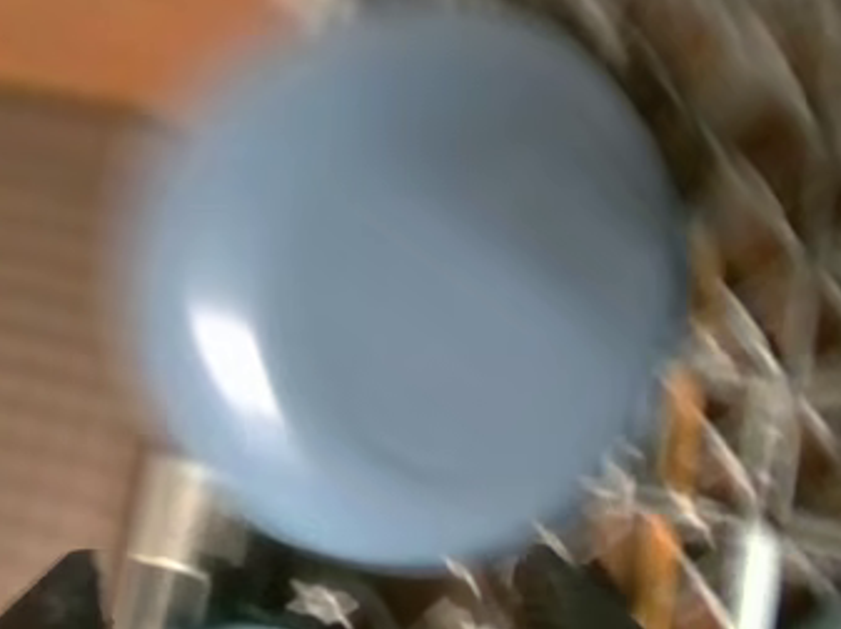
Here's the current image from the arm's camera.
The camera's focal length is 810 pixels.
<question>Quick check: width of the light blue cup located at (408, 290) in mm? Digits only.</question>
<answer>176</answer>
